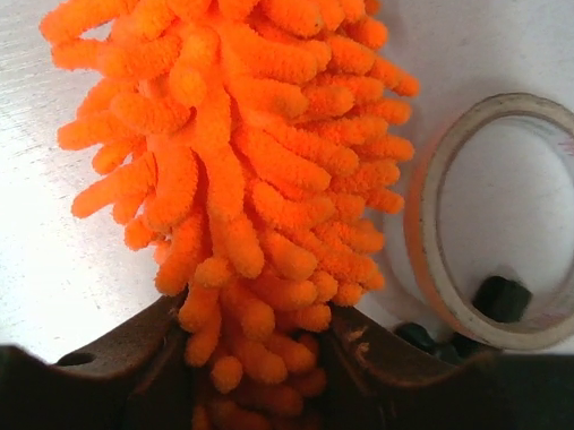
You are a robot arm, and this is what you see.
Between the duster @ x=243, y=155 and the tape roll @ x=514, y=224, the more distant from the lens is the tape roll.
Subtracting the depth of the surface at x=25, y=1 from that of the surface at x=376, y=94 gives -2.1 centimeters.
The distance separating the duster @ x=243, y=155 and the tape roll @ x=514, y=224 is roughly 12.6 centimeters.
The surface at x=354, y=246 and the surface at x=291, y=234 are 2.1 centimeters apart.
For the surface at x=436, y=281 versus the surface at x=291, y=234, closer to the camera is the surface at x=291, y=234.
